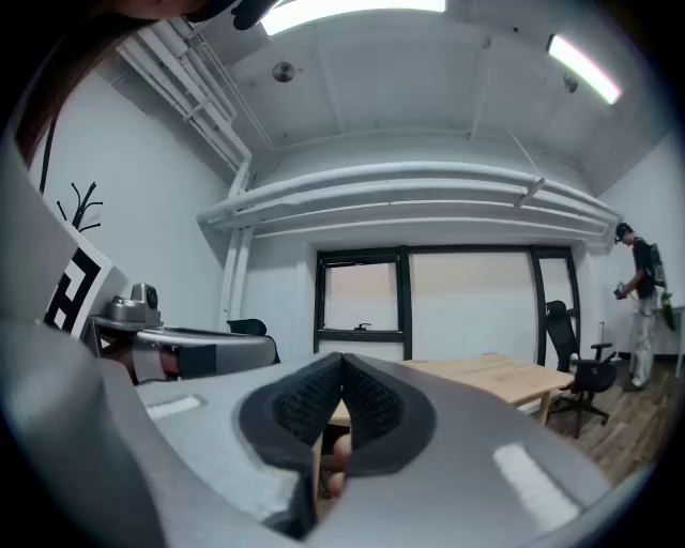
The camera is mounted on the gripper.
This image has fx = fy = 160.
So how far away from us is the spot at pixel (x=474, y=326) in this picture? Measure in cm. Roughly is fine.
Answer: 136 cm
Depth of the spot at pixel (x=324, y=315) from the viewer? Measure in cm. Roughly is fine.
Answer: 172 cm
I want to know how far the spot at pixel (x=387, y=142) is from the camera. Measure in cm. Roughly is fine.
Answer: 158 cm
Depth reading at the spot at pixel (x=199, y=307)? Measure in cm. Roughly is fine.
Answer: 134 cm
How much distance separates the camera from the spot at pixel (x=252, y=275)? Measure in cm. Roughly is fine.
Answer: 165 cm
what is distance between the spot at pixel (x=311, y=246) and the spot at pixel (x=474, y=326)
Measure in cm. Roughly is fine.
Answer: 190 cm
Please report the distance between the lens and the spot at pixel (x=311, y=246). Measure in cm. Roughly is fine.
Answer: 167 cm
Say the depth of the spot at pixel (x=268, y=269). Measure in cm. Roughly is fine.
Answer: 162 cm
